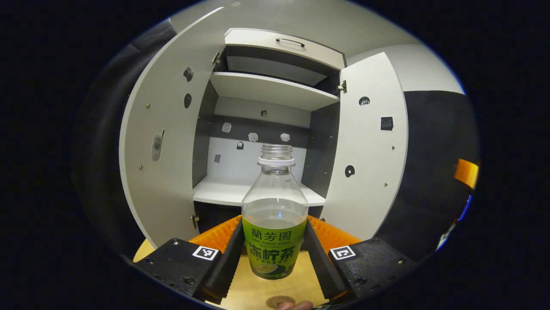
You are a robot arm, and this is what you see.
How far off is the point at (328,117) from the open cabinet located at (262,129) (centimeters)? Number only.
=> 31.7
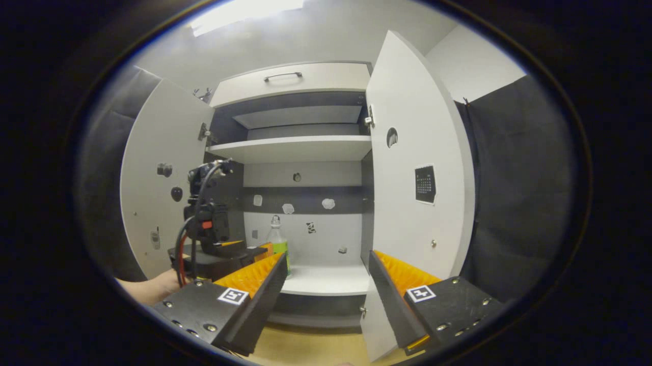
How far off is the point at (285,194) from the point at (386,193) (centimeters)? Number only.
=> 46.9
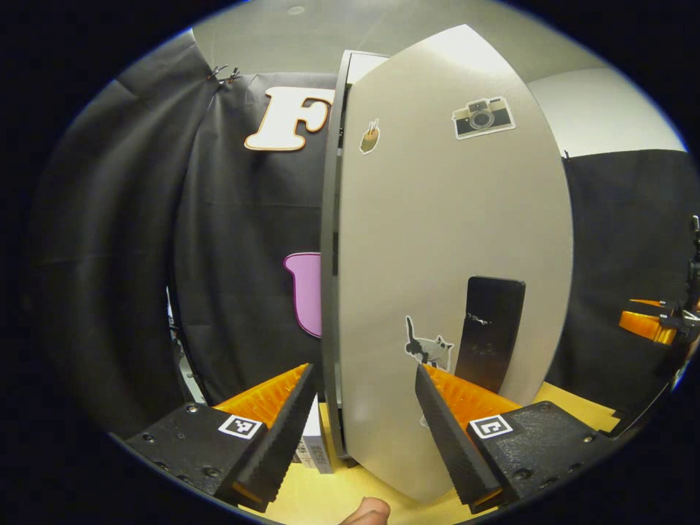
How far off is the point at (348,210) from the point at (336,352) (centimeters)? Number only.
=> 20.9
